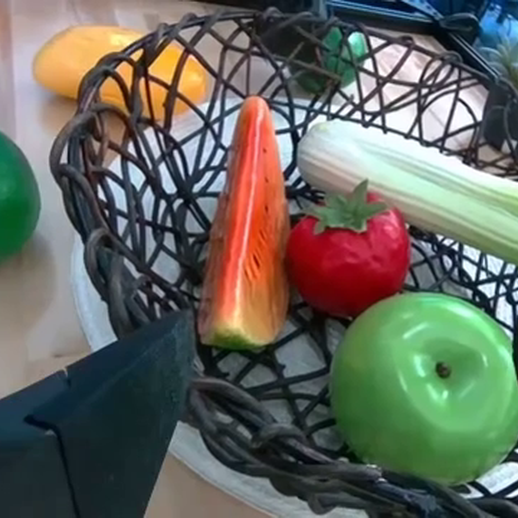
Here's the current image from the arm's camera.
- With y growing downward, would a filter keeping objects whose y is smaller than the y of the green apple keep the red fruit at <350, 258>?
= yes
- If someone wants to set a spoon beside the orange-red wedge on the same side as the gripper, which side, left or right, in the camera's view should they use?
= right
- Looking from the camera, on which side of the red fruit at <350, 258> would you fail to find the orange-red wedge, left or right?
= right
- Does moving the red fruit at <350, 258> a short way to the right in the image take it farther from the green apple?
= no
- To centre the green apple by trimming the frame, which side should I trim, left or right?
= left
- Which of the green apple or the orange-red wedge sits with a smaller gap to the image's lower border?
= the green apple
